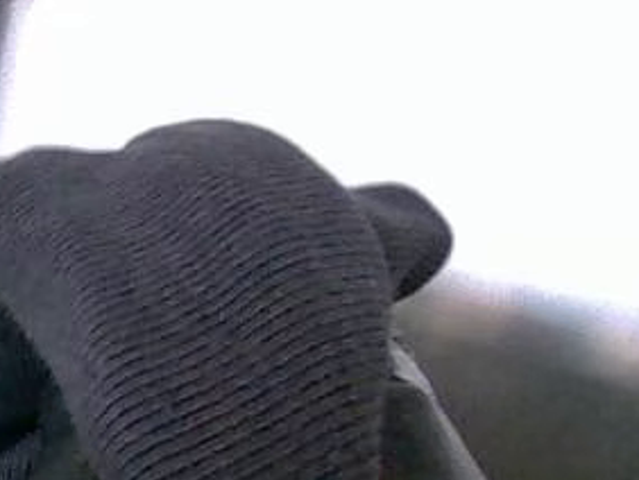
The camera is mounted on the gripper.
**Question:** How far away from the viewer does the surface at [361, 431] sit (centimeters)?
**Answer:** 6.3 centimeters

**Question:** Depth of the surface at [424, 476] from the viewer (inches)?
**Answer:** 2.6 inches

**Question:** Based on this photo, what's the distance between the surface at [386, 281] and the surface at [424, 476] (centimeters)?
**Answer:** 1.4 centimeters

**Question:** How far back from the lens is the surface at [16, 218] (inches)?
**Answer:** 3.0 inches

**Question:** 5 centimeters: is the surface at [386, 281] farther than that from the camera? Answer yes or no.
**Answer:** Yes

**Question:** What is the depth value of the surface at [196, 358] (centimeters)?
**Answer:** 5.9 centimeters

